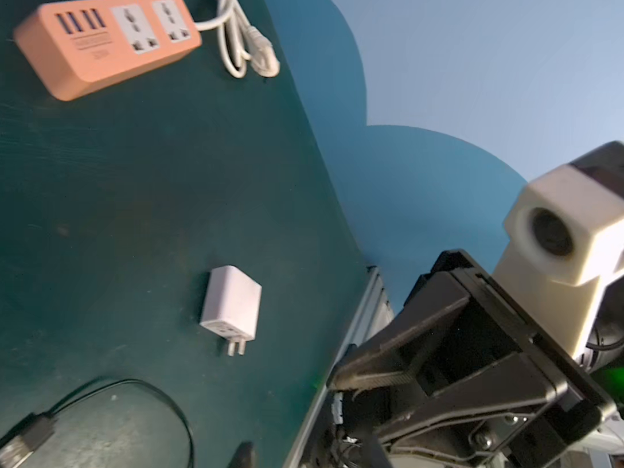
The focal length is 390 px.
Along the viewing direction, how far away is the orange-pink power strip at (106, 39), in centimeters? Estimated at 26.8 cm.
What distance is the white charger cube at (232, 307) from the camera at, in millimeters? The camera is 336 mm from the white charger cube at (232, 307).
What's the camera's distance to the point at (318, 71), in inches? Maybe 24.0 in.
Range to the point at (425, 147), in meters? Somewhere near 0.606 m.
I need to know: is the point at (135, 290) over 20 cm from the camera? yes
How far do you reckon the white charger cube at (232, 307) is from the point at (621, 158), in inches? Somewhere around 11.0 in.
